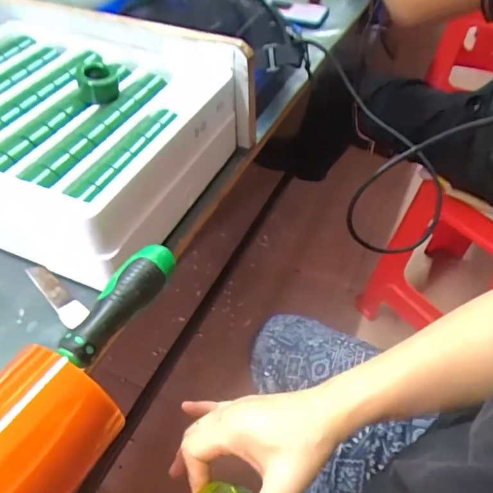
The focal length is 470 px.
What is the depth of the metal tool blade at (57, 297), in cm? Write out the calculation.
Endpoints: (27, 268), (81, 322)
Physical span ~ 7.0 cm
Span in pixels = sqrt((81 - 27)**2 + (322 - 268)**2) = 76 px
Distance = focal length * physical span / span in pixels = 470 * 7.0 / 76 = 43.3 cm
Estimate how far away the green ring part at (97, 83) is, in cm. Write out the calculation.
Endpoints: (97, 61), (97, 104)
Physical span ~ 4.4 cm
Span in pixels = 104 - 61 = 43 px
Distance = focal length * physical span / span in pixels = 470 * 4.4 / 43 = 48.1 cm
